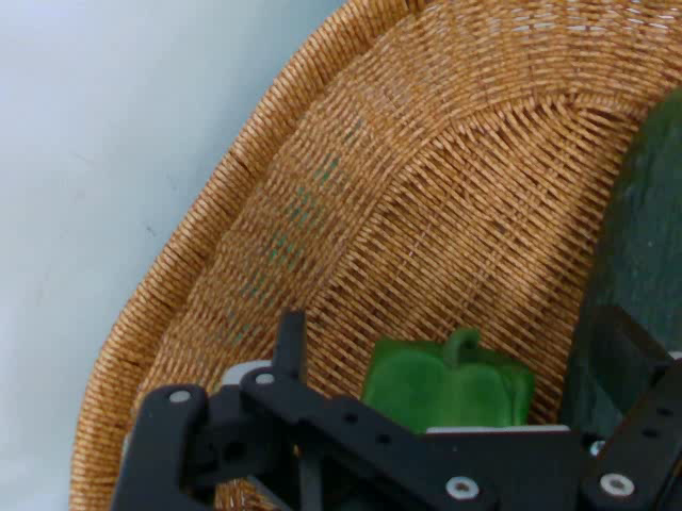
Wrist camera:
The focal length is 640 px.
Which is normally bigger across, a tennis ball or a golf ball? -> A tennis ball
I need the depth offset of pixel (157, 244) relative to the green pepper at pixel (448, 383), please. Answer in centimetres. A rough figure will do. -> 11
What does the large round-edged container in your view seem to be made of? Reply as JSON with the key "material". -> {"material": "woven wicker"}
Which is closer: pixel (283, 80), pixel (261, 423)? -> pixel (261, 423)
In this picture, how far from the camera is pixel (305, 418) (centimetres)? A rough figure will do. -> 12
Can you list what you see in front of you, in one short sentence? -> I see a woven basket on a pale surface, a green pepper, a long dark green object like a cucumber, and my black gripper.
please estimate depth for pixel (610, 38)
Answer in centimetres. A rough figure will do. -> 28
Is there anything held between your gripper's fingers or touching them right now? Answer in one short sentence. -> I can't tell for sure, but the fingers look open with nothing clearly held between them.
